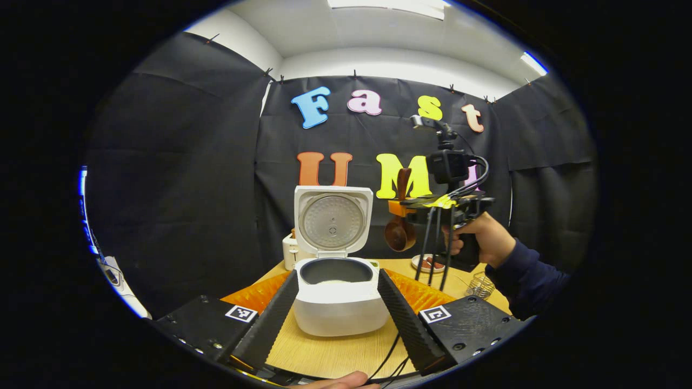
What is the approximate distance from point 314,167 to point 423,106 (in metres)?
0.816

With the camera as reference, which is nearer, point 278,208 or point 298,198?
point 298,198

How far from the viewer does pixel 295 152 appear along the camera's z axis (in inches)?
36.31

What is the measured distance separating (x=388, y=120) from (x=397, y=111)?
97mm

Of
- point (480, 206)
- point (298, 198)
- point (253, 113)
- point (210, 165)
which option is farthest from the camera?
point (253, 113)

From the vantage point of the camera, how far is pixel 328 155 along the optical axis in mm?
923

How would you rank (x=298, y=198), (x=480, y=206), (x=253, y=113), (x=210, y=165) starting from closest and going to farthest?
(x=480, y=206) → (x=298, y=198) → (x=210, y=165) → (x=253, y=113)

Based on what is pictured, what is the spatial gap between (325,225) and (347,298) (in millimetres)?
284

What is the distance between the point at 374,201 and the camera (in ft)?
2.995

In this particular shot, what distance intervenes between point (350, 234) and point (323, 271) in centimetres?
15.7

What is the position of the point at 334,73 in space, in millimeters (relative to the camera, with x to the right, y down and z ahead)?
(-69, -983, 914)

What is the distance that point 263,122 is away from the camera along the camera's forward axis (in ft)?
2.910

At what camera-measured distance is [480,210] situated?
0.169 metres

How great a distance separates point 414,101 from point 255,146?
102.4cm

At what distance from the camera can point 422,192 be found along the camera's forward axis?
898 mm

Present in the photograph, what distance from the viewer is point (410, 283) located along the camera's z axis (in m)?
0.111

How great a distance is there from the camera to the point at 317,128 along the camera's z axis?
3.056 feet

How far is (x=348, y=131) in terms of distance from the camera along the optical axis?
92.6 centimetres

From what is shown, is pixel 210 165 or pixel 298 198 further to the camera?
pixel 210 165

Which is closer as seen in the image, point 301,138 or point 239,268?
point 239,268

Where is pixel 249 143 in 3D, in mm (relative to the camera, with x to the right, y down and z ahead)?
(-532, -342, 818)

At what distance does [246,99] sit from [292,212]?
810mm

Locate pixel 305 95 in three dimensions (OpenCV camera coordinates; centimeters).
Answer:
(-25.7, -75.2, 92.0)
